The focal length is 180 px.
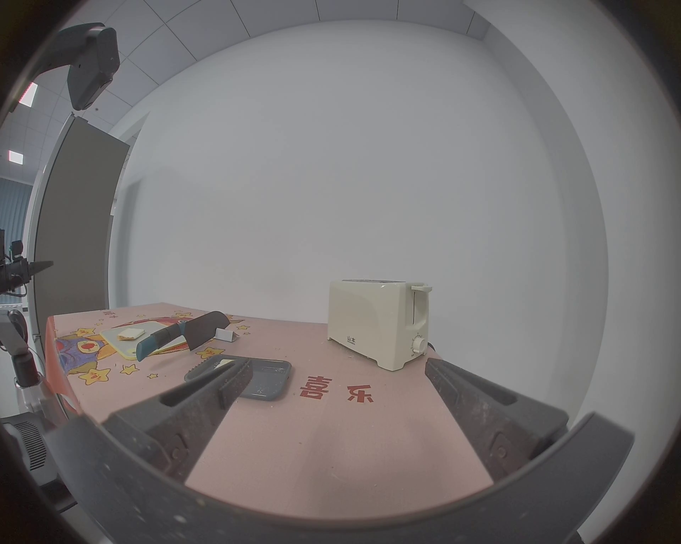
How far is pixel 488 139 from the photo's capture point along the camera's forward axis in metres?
0.603

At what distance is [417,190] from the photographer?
63.0 cm

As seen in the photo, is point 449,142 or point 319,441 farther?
point 449,142

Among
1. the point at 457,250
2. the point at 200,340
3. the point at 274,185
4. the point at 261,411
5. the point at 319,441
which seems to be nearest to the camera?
the point at 319,441

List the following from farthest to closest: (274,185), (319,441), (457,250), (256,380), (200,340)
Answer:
(274,185) → (457,250) → (200,340) → (256,380) → (319,441)

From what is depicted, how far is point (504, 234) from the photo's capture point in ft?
1.941

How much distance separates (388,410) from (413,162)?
782 millimetres

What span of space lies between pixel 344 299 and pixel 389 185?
1.565ft

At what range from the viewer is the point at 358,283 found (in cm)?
39.6

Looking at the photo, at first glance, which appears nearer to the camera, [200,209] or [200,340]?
[200,340]

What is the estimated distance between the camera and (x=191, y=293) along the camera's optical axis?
0.716 meters

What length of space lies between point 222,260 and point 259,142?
0.556 metres

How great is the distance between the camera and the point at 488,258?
59.7 centimetres

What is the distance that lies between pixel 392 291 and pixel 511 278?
0.653 metres

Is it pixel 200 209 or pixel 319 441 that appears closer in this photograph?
pixel 319 441

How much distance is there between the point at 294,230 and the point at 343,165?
0.314 m

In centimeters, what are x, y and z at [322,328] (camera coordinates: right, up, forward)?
(-5.2, -18.4, 59.4)

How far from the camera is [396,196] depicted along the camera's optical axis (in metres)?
0.638

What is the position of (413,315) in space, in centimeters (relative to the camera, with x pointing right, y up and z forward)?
(15.0, -8.6, 35.1)

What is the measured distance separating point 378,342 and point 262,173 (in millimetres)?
767

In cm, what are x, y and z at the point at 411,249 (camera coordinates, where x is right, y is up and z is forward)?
(25.6, 8.0, 62.8)

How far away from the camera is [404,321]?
0.322 meters

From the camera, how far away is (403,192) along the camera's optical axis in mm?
636
